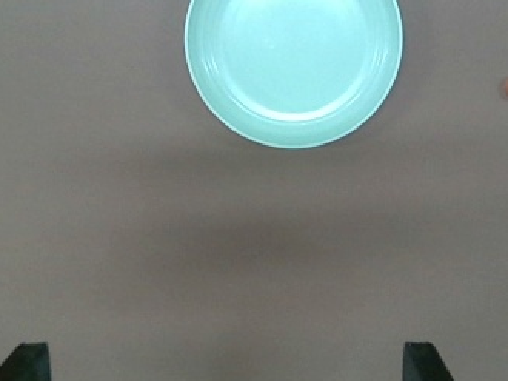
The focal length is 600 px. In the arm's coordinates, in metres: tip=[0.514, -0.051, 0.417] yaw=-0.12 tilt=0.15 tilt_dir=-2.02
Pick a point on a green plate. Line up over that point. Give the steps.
Green plate: at (294, 22)
Going straight down, the gripper lands at: (277, 93)
Gap right in the picture: about 0.017 m
Gap up in the picture: about 0.067 m
Picture right, in the arm's axes = (cos(yaw), sin(yaw)) = (cos(-0.12), sin(-0.12)) = (0.993, -0.120)
Picture up, in the arm's axes = (-sin(yaw), cos(yaw)) = (0.120, 0.993)
Move = gap right * picture right + gap up * picture up = 0.017 * (0.993, -0.120) + 0.067 * (0.120, 0.993) = (0.025, 0.064) m
Goal = tip + move = (0.514, -0.051) + (0.025, 0.064) = (0.539, 0.013) m
Distance to move = sqrt(0.025^2 + 0.064^2) = 0.069 m
Lined up already (within 0.02 m)? 0.069 >= 0.02, so no
